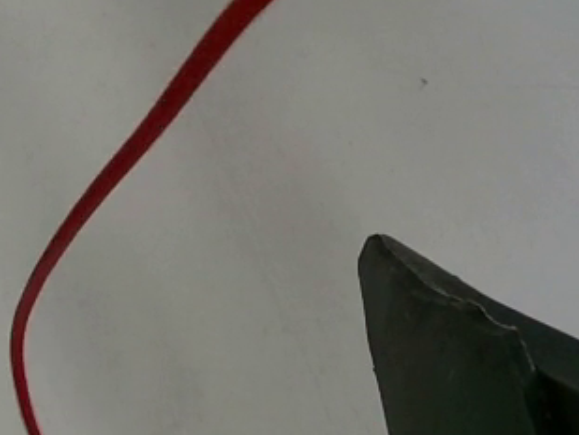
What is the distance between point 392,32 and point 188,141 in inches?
6.02

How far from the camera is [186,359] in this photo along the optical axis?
0.349 m

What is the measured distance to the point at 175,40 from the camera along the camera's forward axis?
0.419 meters

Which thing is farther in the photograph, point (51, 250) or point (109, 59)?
point (109, 59)

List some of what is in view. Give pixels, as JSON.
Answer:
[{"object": "thin red cable", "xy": [199, 62]}]

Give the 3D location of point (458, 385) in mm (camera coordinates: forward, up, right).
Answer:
(103, -22, 22)

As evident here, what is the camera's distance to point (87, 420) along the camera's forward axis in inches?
12.86

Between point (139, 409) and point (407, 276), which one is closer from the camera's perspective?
point (407, 276)

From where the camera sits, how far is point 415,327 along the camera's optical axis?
0.121 m

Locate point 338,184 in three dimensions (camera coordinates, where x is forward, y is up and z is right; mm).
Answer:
(407, 18, 25)

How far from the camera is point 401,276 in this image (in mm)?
128

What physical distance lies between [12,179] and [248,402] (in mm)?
161

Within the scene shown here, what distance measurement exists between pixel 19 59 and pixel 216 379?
0.669ft

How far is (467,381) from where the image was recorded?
10.0 centimetres

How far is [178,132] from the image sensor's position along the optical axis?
0.395 meters

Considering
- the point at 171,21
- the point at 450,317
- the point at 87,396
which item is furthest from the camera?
the point at 171,21

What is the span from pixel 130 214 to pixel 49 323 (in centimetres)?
6.8

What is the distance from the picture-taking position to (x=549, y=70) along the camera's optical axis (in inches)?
18.76
